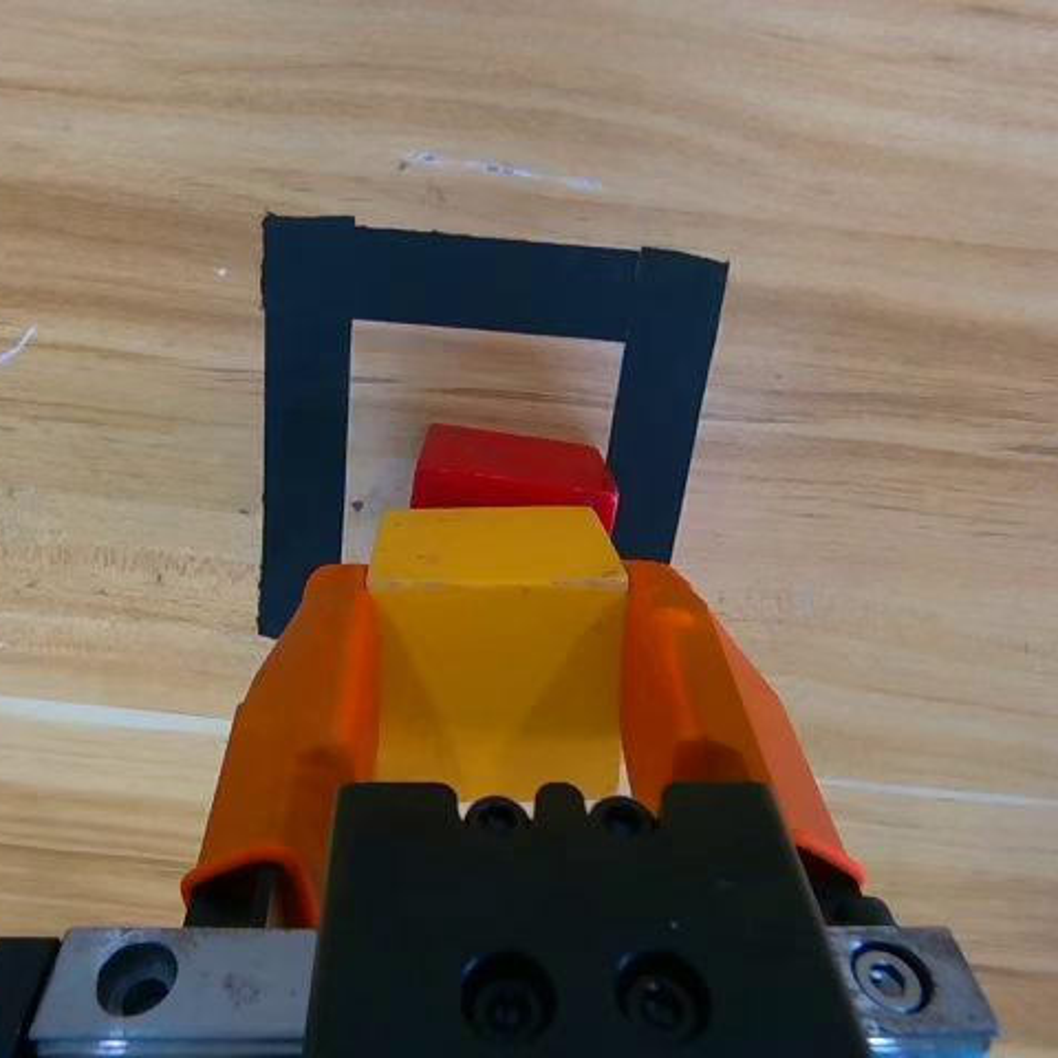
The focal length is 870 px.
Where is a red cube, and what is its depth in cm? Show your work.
Location: (512, 468)
Opposite edges: (417, 464), (616, 489)
Size in pixels = sqrt((616 - 417)**2 + (489 - 464)**2) = 201 px
Actual size ~ 4.0 cm
Distance from the camera = focal length * actual size / size in pixels = 870 * 4.0 / 201 = 17.3 cm
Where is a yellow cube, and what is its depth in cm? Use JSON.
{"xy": [497, 642], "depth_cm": 13.7}
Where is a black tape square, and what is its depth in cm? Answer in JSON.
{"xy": [307, 397], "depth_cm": 20.3}
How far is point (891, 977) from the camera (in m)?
0.08
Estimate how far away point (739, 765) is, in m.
0.10
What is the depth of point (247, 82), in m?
0.18
